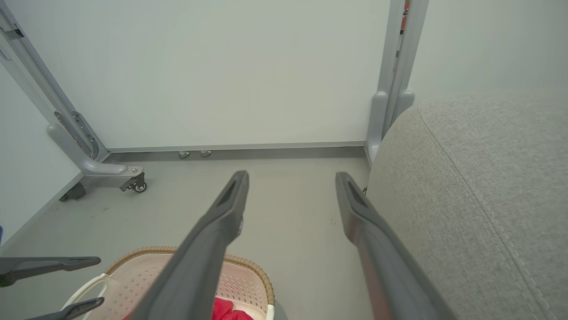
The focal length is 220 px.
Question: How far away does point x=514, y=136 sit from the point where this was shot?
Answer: 203 millimeters

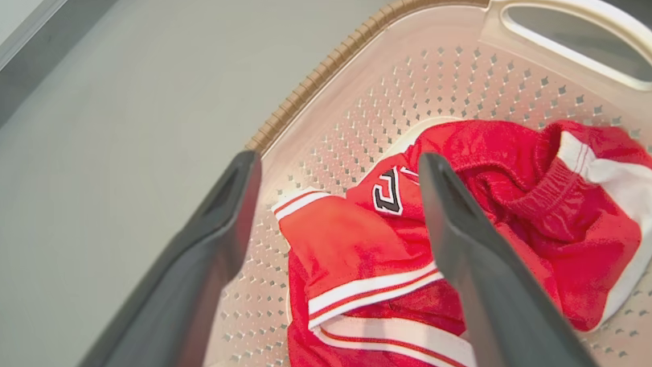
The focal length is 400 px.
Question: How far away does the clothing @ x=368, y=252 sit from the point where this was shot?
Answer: 260 millimeters

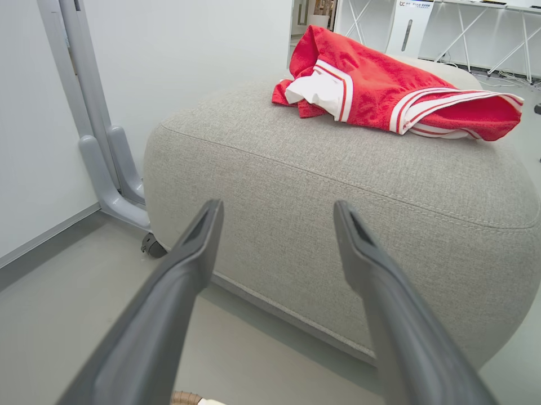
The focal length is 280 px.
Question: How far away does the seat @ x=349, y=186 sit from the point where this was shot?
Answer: 295 millimeters

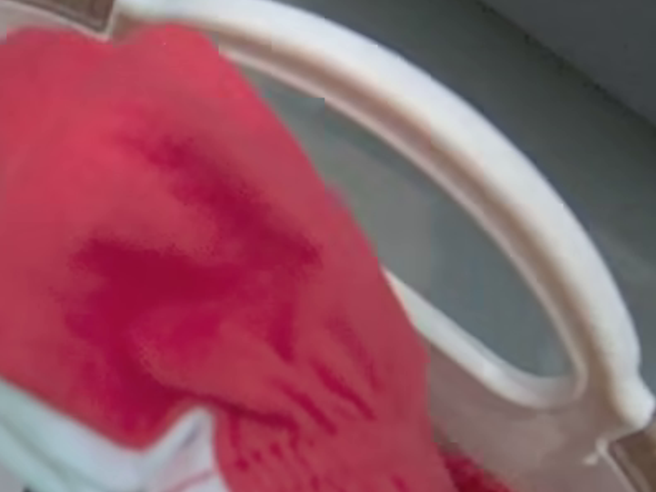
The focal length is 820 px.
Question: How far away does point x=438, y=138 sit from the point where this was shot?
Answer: 136 millimeters

